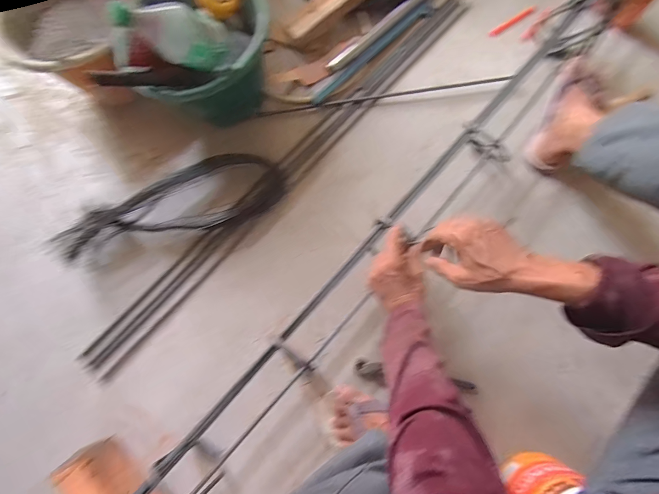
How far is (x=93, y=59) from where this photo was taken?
0.608 m

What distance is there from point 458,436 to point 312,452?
1.236 ft

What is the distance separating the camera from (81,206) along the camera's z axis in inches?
26.39

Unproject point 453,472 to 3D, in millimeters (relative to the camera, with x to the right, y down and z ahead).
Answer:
(101, 185, 268)

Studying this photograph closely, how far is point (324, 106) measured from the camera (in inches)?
29.48

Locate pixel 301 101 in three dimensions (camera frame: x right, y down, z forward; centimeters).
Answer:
(-6.3, -32.6, 75.0)

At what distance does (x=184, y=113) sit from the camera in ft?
2.520

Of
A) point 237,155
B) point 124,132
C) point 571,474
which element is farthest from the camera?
point 124,132

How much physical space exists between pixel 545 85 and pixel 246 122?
2.119 ft

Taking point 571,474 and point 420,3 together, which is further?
point 420,3

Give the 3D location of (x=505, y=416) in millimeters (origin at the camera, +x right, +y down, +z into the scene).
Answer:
(321, 310, 601)

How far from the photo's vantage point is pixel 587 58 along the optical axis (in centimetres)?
70.3

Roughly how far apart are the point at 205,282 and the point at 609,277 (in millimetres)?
616

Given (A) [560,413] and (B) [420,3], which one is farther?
(B) [420,3]

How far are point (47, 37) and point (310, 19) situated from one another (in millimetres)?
532

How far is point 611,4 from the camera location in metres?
0.644

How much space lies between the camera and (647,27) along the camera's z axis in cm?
76.9

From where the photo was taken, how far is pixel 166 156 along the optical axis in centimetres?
72.3

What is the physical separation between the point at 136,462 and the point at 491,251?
0.704 meters

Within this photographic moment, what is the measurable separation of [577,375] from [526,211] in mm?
321

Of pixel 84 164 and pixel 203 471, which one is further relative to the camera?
pixel 84 164

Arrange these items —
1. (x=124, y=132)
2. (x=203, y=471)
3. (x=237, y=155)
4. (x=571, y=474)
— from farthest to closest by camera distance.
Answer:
(x=124, y=132) > (x=237, y=155) > (x=203, y=471) > (x=571, y=474)

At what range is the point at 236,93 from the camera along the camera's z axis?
717 millimetres
